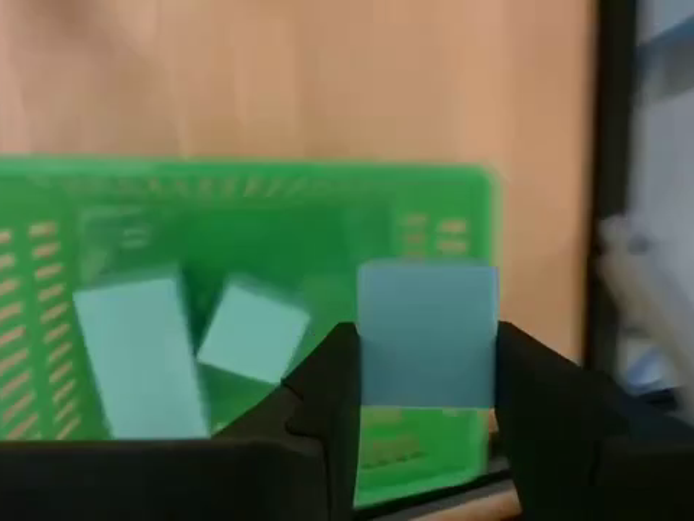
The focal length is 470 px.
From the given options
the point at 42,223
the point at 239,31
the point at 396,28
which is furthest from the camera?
the point at 396,28

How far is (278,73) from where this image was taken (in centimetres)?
20.1

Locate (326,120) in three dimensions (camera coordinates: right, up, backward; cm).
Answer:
(-0.9, 6.3, -21.2)

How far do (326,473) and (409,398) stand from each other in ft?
0.128

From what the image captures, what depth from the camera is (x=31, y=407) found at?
158 mm

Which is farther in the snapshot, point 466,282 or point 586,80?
point 586,80

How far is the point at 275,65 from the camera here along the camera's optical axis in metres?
0.200

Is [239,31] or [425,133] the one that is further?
[425,133]

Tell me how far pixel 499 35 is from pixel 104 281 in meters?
0.217

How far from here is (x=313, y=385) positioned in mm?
74

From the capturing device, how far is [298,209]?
20.8 centimetres

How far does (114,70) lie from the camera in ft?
0.594

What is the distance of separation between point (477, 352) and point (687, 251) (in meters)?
0.287

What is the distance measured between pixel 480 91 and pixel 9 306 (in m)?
0.219

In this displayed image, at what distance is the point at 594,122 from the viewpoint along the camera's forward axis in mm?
261

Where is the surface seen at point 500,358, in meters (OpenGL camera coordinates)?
(0.030, -0.019, -0.088)

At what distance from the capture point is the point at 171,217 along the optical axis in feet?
0.634

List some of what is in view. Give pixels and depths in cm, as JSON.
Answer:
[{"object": "held mint block", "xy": [427, 333], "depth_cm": 10.0}]
